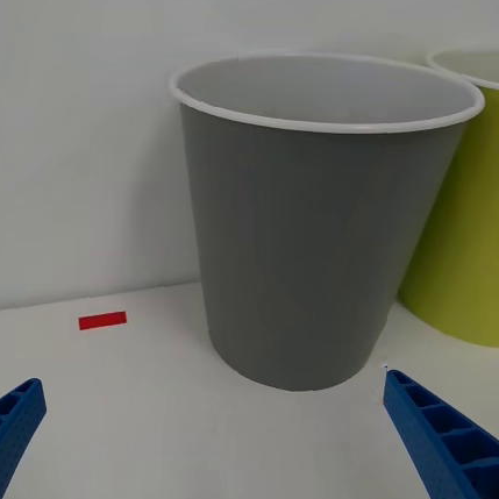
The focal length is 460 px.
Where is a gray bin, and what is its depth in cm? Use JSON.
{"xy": [311, 244], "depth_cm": 28.7}
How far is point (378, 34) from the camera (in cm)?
41.2
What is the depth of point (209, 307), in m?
0.394
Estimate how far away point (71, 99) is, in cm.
37.4
